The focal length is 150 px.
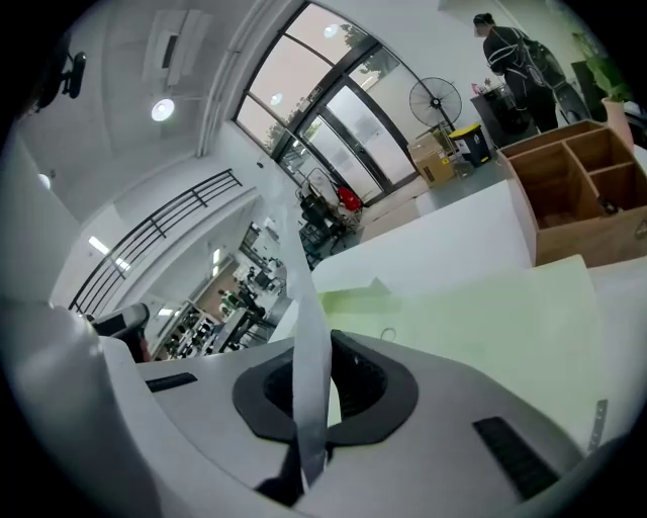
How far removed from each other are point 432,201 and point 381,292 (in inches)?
82.13

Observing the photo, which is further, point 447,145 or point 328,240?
point 328,240

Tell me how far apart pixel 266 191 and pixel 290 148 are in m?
1.35

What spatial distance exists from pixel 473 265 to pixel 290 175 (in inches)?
167.16

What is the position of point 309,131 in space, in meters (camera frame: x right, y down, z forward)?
(-0.453, -2.716, 2.715)

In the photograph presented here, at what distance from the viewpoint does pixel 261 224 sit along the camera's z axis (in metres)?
4.87

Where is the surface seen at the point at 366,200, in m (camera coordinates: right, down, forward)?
(0.827, -1.321, 3.392)

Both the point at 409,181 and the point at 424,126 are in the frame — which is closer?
the point at 424,126

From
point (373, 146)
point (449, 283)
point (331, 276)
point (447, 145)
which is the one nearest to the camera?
point (449, 283)

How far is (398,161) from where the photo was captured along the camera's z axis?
2.56 m

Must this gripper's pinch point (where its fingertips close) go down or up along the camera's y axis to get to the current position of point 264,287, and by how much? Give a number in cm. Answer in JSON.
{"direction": "down", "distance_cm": 104.0}

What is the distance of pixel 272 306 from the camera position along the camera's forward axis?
358.5 centimetres

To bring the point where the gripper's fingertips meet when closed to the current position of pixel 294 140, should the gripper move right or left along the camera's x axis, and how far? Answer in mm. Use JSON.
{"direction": "left", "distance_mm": 825}

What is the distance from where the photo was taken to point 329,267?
2.030 feet

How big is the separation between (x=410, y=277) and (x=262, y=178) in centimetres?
442.8

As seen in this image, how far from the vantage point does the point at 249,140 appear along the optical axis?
3.07 m

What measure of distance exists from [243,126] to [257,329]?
5.10 metres

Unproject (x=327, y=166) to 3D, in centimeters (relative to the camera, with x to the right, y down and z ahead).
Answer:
(-8.9, -206.3, 316.0)

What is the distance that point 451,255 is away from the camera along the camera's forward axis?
0.24 metres

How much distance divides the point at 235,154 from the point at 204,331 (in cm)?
455.4

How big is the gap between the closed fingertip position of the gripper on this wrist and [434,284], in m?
0.22

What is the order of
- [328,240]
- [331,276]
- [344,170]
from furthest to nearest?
[328,240] > [344,170] > [331,276]

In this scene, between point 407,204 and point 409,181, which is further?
point 409,181

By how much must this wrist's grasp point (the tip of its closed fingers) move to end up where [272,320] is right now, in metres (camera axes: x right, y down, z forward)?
(-1.194, 1.236, 2.790)

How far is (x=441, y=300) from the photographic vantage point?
0.658ft

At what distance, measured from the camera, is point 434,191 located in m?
1.87

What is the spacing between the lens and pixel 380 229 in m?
2.29
